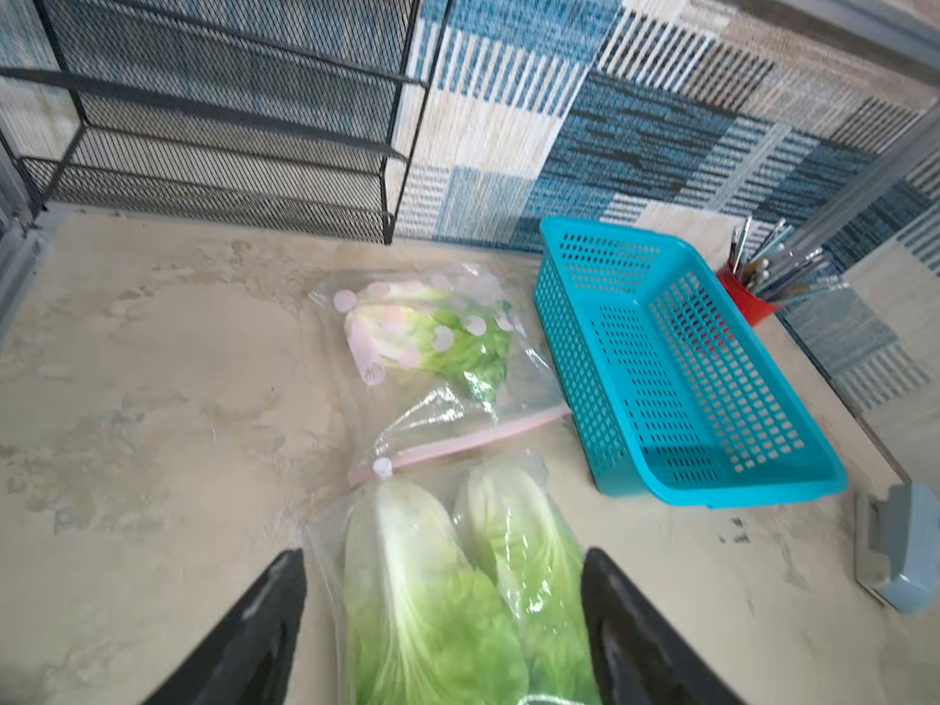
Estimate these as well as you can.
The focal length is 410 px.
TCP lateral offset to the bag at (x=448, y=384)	0.5cm right
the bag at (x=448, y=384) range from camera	40.7cm
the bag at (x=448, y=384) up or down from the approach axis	down
